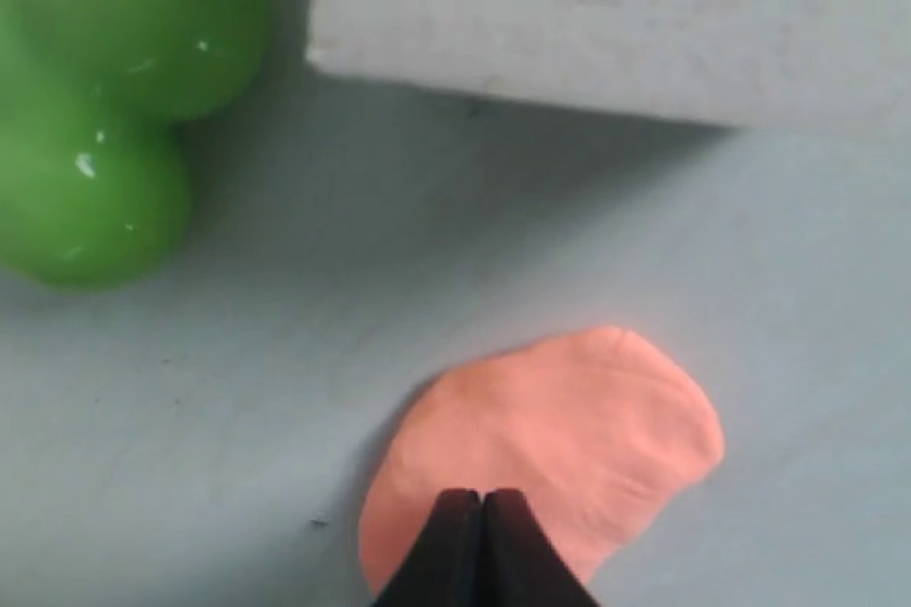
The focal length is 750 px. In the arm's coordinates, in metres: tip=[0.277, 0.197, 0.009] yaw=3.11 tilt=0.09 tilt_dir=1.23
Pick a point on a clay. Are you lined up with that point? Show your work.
Clay: at (588, 420)
Spot straight below the gripper: (485, 491)
Gap right in the picture ≈ 0.017 m
Gap up in the picture ≈ 0.016 m
Picture right, in the arm's axes = (cos(yaw), sin(yaw)) = (cos(3.11), sin(3.11)) = (-1.000, 0.032)
Picture up, in the arm's axes = (-sin(yaw), cos(yaw)) = (-0.032, -1.000)
Move = gap right × picture right + gap up × picture up = 0.017 × (-1.000, 0.032) + 0.016 × (-0.032, -1.000) = (-0.018, -0.015) m
Goal = tip + move = (0.277, 0.197) + (-0.018, -0.015) = (0.259, 0.182) m
Length of the move = √((-0.018)² + (-0.015)²) = 0.023 m
Lined up (within 0.02 m)? 0.023 ≥ 0.02, so no
